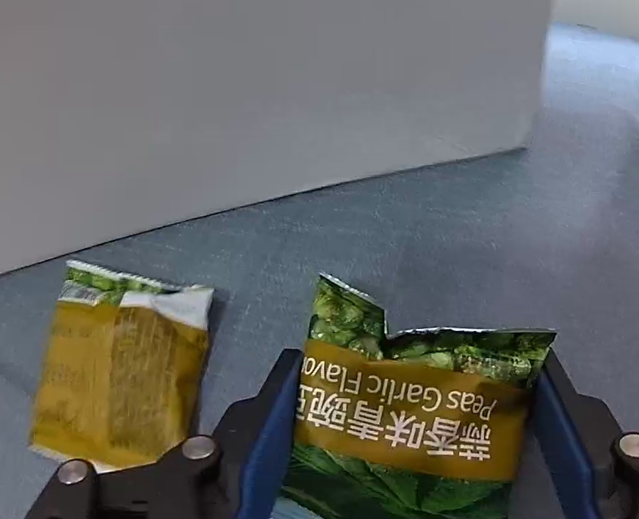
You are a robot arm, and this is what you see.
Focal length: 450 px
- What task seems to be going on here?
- The gripper seems to be picking up or putting down a snack packet.
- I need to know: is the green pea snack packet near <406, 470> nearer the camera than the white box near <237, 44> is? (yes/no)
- Yes
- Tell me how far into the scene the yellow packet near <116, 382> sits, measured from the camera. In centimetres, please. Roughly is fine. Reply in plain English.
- Its depth is about 13 centimeters.
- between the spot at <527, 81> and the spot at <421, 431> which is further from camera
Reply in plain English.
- The farther one is the spot at <527, 81>.
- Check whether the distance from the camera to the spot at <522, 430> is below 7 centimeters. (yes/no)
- No
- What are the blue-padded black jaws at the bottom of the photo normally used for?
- Gripping and holding objects
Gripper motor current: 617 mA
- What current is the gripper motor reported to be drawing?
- The gripper motor is drawing 617 mA.
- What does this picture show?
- Two green and brownish-yellow snack packets are on a grey surface near a large white object, with one packet between the jaws of a gripper.
